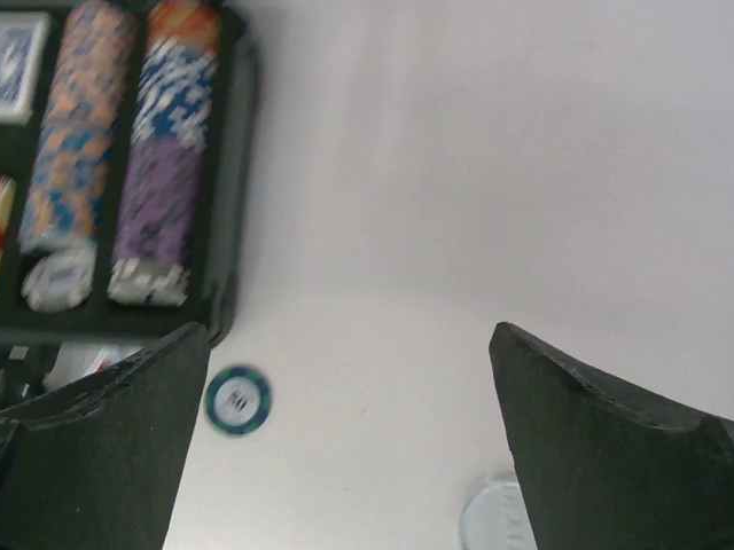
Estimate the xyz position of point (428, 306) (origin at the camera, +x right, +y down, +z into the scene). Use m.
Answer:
(0.037, 0.019, 0.302)

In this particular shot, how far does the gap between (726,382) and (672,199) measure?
0.113m

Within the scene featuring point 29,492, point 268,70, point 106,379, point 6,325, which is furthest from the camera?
point 268,70

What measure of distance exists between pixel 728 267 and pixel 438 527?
23.3cm

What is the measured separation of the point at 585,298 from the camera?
301mm

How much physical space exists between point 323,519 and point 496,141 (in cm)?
25.5

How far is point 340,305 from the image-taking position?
30.3cm

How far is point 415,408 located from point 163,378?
200 mm

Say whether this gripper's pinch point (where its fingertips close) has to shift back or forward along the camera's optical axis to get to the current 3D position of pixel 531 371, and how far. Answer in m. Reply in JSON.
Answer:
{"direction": "back", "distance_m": 0.033}

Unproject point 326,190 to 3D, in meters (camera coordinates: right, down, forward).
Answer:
(-0.027, -0.055, 0.320)

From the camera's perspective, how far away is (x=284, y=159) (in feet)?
1.070

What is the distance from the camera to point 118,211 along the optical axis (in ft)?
0.861

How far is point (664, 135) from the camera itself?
1.061 ft

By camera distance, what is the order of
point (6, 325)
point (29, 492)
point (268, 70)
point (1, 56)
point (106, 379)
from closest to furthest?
point (29, 492)
point (106, 379)
point (6, 325)
point (1, 56)
point (268, 70)

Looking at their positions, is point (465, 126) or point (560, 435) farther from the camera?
point (465, 126)

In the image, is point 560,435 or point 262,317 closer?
point 560,435

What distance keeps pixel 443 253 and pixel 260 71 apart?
0.588 feet

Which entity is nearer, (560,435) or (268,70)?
(560,435)

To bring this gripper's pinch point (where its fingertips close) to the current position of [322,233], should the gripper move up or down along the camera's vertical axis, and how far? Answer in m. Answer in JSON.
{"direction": "up", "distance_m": 0.043}

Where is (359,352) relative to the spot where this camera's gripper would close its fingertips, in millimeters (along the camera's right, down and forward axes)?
(1, 29, 147)

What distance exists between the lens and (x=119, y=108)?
0.904 ft

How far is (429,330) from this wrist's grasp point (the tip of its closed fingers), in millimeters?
156

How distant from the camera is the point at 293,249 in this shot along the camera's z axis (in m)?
0.312

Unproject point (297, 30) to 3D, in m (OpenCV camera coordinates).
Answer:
(-0.049, -0.174, 0.348)

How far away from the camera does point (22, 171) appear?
271 mm

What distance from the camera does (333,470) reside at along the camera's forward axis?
282mm

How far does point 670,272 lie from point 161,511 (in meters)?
0.306
